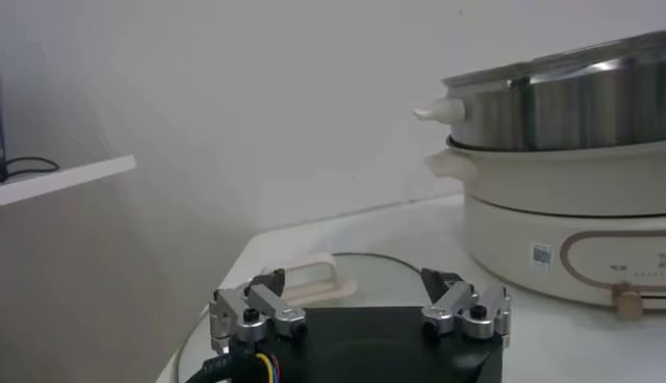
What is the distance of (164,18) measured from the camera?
0.613 m

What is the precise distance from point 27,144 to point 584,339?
94.2 centimetres

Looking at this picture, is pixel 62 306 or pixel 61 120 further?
pixel 62 306

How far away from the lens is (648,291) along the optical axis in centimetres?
27.0

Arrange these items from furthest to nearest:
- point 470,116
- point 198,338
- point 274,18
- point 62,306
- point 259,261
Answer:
point 62,306 > point 274,18 > point 259,261 > point 198,338 > point 470,116

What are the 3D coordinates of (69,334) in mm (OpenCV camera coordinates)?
(-633, 331, 801)

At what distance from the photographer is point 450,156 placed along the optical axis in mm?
377

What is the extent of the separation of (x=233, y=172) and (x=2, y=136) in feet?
1.200

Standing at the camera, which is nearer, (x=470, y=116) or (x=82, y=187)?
(x=470, y=116)

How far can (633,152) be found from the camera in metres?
0.243

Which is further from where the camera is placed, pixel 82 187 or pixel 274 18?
pixel 82 187

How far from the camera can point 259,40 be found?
618mm

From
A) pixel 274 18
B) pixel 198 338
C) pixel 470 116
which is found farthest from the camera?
pixel 274 18

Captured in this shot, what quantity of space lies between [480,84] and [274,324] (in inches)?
11.05

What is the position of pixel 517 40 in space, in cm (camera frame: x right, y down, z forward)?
(32.4, -27.6, 60.5)

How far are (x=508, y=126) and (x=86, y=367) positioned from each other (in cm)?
104.5

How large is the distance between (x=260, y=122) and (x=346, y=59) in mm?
198

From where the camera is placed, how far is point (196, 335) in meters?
0.392

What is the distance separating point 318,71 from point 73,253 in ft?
2.167

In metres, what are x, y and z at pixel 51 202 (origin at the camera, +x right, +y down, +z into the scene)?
(-0.599, 0.016, 0.711)

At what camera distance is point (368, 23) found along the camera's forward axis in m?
0.605

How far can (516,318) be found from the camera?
314 millimetres

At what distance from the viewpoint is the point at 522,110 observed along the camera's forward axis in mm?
285
